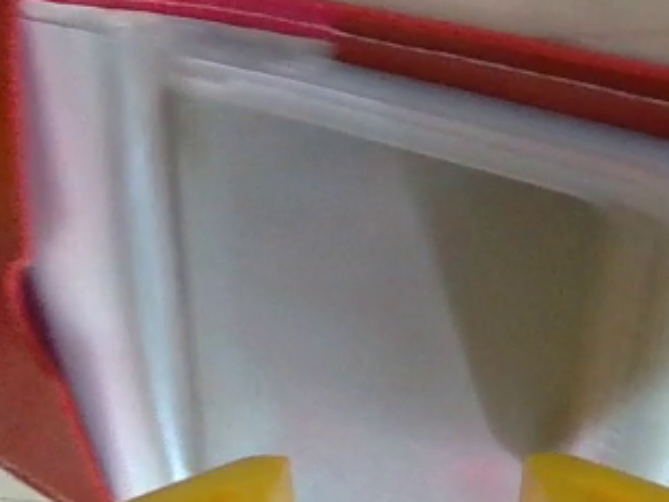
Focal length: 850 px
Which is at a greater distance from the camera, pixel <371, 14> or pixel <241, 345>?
Probably pixel <241, 345>.
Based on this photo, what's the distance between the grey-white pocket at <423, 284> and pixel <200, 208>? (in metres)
roughly 0.031 meters
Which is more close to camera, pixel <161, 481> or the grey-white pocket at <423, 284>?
the grey-white pocket at <423, 284>
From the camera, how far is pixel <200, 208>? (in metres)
Depth: 0.106 meters.
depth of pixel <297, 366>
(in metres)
Somewhere near 0.110 meters.
